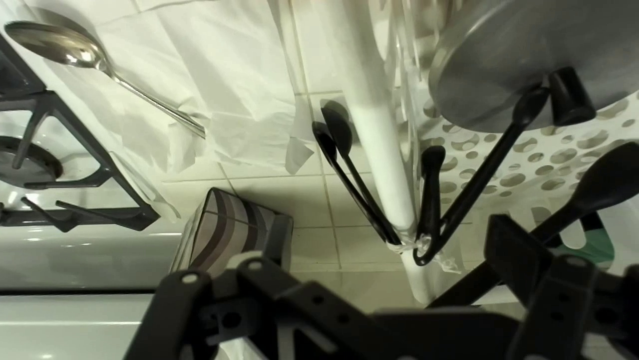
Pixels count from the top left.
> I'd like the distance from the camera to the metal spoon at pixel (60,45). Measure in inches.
The depth is 10.8 in.
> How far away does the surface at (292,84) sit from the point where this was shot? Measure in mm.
Somewhere near 312 mm.
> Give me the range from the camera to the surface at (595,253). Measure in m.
Estimated at 0.361 m.
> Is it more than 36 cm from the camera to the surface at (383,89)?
no
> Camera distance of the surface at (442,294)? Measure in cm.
I'd estimate 37.3 cm.
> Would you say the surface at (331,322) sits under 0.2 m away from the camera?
yes
